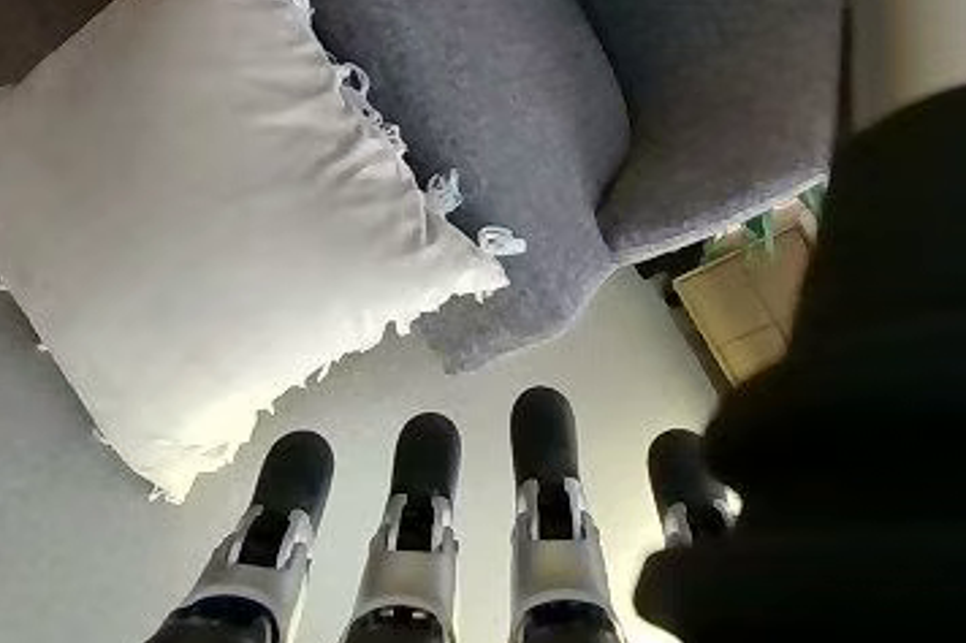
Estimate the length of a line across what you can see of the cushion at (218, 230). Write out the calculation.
True span ~ 36.2 cm
Edge pixels: (80, 33), (317, 371)
Span in pixels = sqrt((317 - 80)**2 + (371 - 33)**2) = 413 px
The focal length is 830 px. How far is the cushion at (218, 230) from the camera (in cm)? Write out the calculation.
Depth = focal length * true span / span in pixels = 830 * 36.2 / 413 = 72.8 cm
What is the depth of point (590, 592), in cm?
10.3
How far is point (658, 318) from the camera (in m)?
2.168
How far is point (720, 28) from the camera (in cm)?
121.8
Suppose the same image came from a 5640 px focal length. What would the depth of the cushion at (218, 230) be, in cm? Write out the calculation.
Depth = focal length * true span / span in pixels = 5640 * 36.2 / 413 = 494.4 cm
